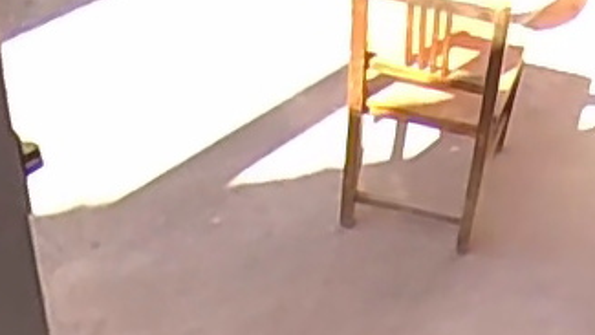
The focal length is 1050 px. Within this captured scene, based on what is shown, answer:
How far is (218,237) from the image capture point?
173.6cm

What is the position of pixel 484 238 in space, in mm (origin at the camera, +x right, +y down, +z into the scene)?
(301, 116, 1680)

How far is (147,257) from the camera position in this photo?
1702mm

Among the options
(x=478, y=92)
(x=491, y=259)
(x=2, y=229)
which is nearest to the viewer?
(x=2, y=229)

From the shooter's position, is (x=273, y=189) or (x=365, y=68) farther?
(x=273, y=189)

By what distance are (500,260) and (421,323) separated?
159 millimetres

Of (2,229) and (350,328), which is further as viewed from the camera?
(350,328)

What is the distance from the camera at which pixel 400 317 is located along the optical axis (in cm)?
166.4

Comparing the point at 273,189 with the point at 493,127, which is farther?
the point at 273,189

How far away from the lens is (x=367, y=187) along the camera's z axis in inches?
68.85

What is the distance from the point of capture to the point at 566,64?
6.594 ft

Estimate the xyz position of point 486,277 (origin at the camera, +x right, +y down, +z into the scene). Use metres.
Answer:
(0.299, 0.175, 1.654)

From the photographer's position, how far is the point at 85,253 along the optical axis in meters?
1.71

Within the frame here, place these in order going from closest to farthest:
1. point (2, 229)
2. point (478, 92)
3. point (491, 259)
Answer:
point (2, 229), point (478, 92), point (491, 259)

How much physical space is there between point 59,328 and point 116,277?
0.371 feet

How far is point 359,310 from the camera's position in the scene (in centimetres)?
165.9

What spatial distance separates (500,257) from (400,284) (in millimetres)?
167

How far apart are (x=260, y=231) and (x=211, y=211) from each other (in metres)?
0.11

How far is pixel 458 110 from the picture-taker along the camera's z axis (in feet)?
5.15

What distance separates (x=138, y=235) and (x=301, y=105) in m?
0.39

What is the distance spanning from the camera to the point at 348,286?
166.0cm

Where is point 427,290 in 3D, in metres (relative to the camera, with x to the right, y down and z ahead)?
(0.207, 0.195, 1.667)

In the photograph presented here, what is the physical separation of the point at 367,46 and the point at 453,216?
0.34m
